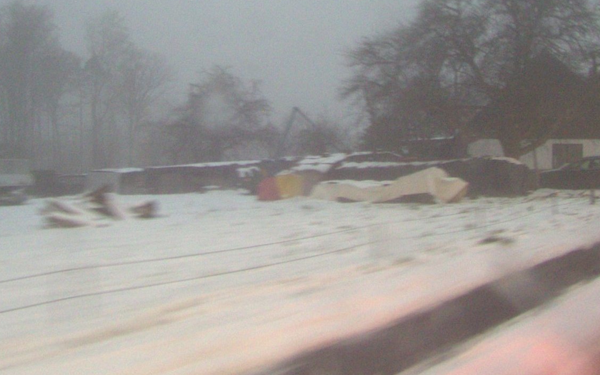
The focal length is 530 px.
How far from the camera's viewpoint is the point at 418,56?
22.1m

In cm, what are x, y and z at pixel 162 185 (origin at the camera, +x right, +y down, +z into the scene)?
(-800, -10, 2999)

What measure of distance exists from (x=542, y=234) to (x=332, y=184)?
12525 millimetres

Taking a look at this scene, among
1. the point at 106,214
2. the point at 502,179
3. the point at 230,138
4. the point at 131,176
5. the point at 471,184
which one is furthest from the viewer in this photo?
the point at 230,138

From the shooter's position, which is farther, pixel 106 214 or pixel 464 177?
pixel 464 177

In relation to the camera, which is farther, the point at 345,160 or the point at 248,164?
the point at 248,164

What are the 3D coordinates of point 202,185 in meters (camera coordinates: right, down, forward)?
(-5.44, -0.11, 28.79)

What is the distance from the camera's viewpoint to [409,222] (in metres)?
10.4

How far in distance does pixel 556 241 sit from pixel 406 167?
48.1 ft

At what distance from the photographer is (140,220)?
13.3m

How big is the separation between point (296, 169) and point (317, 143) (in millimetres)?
8481

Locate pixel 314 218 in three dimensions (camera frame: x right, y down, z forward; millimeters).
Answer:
(303, 664, 12233)

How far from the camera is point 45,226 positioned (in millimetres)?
13408

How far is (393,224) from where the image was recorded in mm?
10232

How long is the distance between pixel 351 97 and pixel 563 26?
391 inches

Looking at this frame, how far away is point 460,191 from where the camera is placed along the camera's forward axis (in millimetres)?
17946

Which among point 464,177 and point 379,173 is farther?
point 379,173

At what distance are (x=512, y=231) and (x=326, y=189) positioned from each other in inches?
489

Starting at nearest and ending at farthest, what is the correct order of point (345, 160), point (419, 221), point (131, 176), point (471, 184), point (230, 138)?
1. point (419, 221)
2. point (471, 184)
3. point (345, 160)
4. point (131, 176)
5. point (230, 138)

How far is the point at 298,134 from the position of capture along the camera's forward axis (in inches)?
1444

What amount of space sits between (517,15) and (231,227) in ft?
53.1

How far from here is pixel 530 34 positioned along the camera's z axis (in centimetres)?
2121

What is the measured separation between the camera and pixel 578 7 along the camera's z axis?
19.6 metres
